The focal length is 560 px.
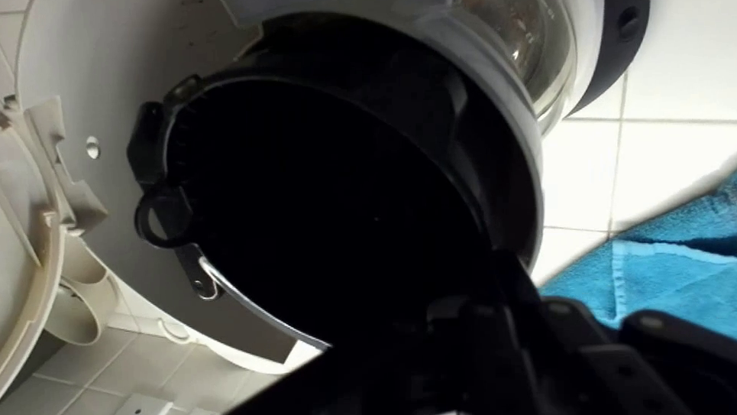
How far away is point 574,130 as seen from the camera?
474 millimetres

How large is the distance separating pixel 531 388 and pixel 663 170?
17.16 inches

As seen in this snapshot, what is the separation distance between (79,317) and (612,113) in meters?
0.767

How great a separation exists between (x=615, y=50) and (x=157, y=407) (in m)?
0.683

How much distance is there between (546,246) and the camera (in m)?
0.545

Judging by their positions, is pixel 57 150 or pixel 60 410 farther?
pixel 60 410

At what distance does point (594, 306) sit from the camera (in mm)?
540

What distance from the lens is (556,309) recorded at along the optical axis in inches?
4.96

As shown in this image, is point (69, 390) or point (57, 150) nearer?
point (57, 150)

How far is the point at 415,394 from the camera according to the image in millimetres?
122

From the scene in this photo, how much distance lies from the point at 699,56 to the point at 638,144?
81 mm

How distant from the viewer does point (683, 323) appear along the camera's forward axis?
11.9 cm

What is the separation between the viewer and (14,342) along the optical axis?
0.894ft

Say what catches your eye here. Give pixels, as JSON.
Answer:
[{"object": "black basket", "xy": [326, 191]}]

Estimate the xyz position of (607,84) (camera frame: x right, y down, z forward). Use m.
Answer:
(0.185, -0.095, 0.428)

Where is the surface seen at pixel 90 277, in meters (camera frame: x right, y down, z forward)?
(-0.366, 0.092, 0.754)

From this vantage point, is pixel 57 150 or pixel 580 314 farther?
pixel 57 150

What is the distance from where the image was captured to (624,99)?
446 mm
